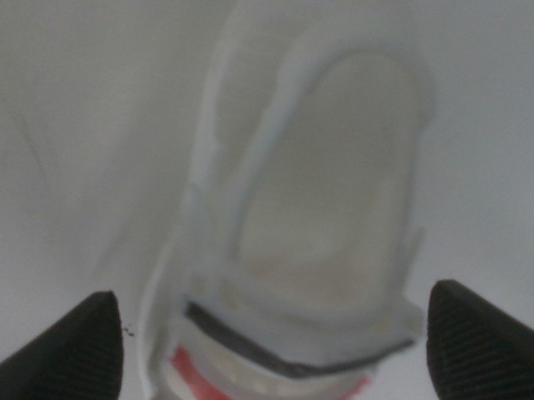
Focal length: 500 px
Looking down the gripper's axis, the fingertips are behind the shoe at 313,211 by 2.9 cm.
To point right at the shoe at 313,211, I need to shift 0.9 cm to the right and 1.6 cm up.
